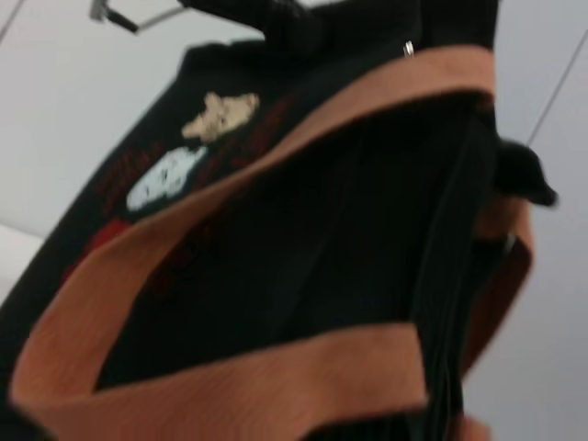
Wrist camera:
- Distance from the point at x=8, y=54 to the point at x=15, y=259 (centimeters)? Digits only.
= 24
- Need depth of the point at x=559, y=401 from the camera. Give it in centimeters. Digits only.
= 54
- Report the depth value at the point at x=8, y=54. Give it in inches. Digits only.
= 25
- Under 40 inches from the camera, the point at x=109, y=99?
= Yes.
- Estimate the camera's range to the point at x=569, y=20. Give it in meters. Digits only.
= 0.67
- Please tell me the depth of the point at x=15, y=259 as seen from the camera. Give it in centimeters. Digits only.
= 63
